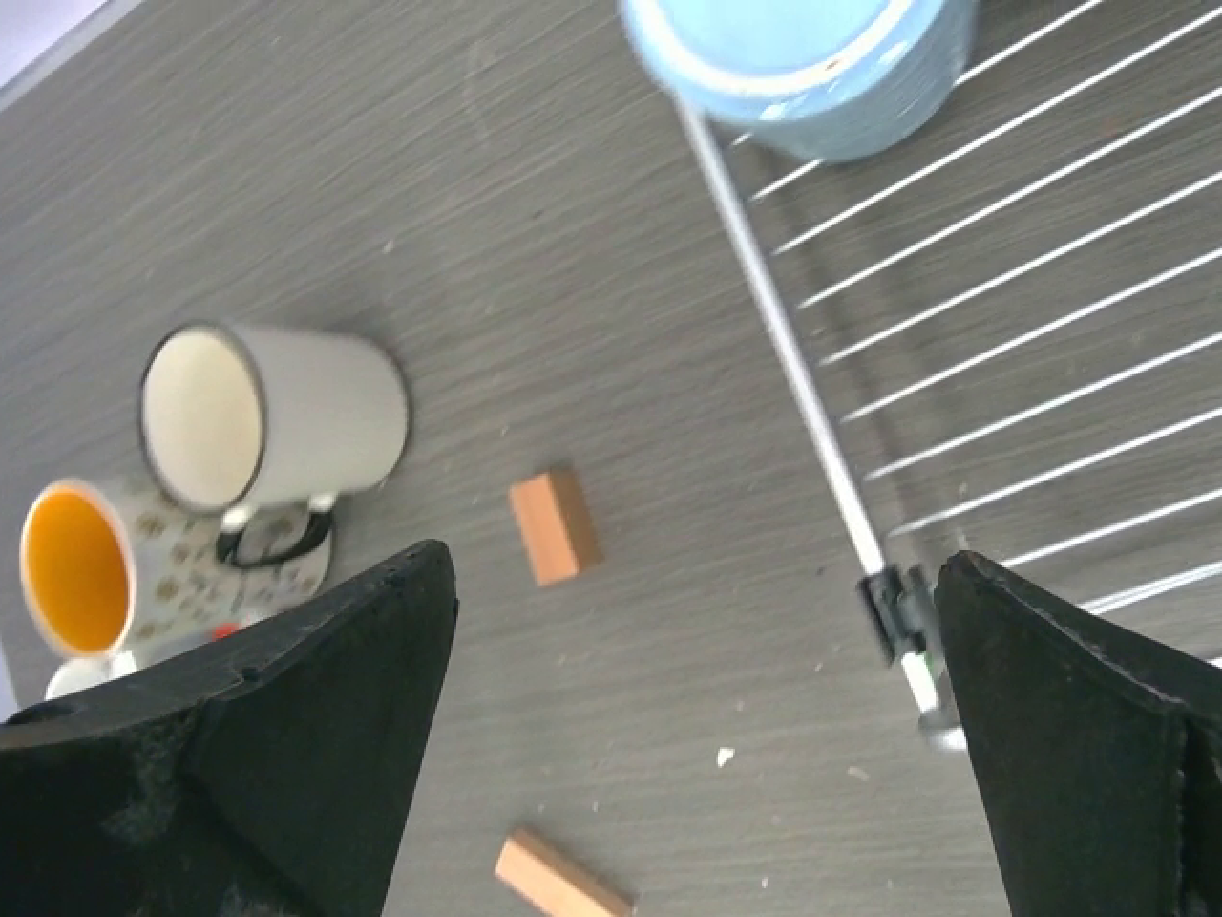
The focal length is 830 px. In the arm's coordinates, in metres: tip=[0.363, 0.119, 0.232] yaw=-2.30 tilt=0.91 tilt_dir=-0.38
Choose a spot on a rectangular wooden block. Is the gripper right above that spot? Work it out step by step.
Rectangular wooden block: pixel (548, 497)
Where the gripper would land: (909, 492)
Offset right in the picture ≈ -0.165 m
Offset up in the picture ≈ -0.004 m
Picture right, in the arm's axes = (cos(yaw), sin(yaw)) = (cos(-2.30), sin(-2.30)) = (-0.666, -0.746)
Picture up, in the arm's axes = (-sin(yaw), cos(yaw)) = (0.746, -0.666)
Move = offset right × picture right + offset up × picture up = -0.165 × (-0.666, -0.746) + (-0.004) × (0.746, -0.666) = (0.107, 0.126) m
New position = tip + move = (0.363, 0.119) + (0.107, 0.126) = (0.470, 0.245) m
Distance to move = √(0.107² + 0.126²) = 0.165 m
Lined up (within 0.02 m)? 0.165 ≥ 0.02, so no
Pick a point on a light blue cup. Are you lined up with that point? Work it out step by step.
Light blue cup: pixel (823, 75)
Where the gripper would land: (909, 492)
Offset right in the picture ≈ 0.000 m
Offset up in the picture ≈ 0.122 m
Picture right, in the arm's axes = (cos(yaw), sin(yaw)) = (cos(-2.30), sin(-2.30)) = (-0.666, -0.746)
Picture up, in the arm's axes = (-sin(yaw), cos(yaw)) = (0.746, -0.666)
Move = offset right × picture right + offset up × picture up = 0.000 × (-0.666, -0.746) + 0.122 × (0.746, -0.666) = (0.091, -0.081) m
New position = tip + move = (0.363, 0.119) + (0.091, -0.081) = (0.454, 0.038) m
Distance to move = √(0.091² + (-0.081)²) = 0.122 m
Lined up (within 0.02 m)? 0.122 ≥ 0.02, so no
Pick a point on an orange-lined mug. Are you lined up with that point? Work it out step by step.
Orange-lined mug: pixel (132, 587)
Where the gripper would land: (909, 492)
Offset right in the picture ≈ -0.330 m
Offset up in the picture ≈ -0.044 m
Picture right, in the arm's axes = (cos(yaw), sin(yaw)) = (cos(-2.30), sin(-2.30)) = (-0.666, -0.746)
Picture up, in the arm's axes = (-sin(yaw), cos(yaw)) = (0.746, -0.666)
Move = offset right × picture right + offset up × picture up = -0.330 × (-0.666, -0.746) + (-0.044) × (0.746, -0.666) = (0.187, 0.275) m
New position = tip + move = (0.363, 0.119) + (0.187, 0.275) = (0.550, 0.394) m
Distance to move = √(0.187² + 0.275²) = 0.333 m
Lined up (within 0.02 m)? 0.333 ≥ 0.02, so no
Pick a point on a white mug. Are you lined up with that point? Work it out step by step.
White mug: pixel (272, 402)
Where the gripper would land: (909, 492)
Offset right in the picture ≈ -0.264 m
Offset up in the picture ≈ 0.040 m
Picture right, in the arm's axes = (cos(yaw), sin(yaw)) = (cos(-2.30), sin(-2.30)) = (-0.666, -0.746)
Picture up, in the arm's axes = (-sin(yaw), cos(yaw)) = (0.746, -0.666)
Move = offset right × picture right + offset up × picture up = -0.264 × (-0.666, -0.746) + 0.040 × (0.746, -0.666) = (0.206, 0.170) m
New position = tip + move = (0.363, 0.119) + (0.206, 0.170) = (0.569, 0.289) m
Distance to move = √(0.206² + 0.170²) = 0.267 m
Lined up (within 0.02 m)? 0.267 ≥ 0.02, so no
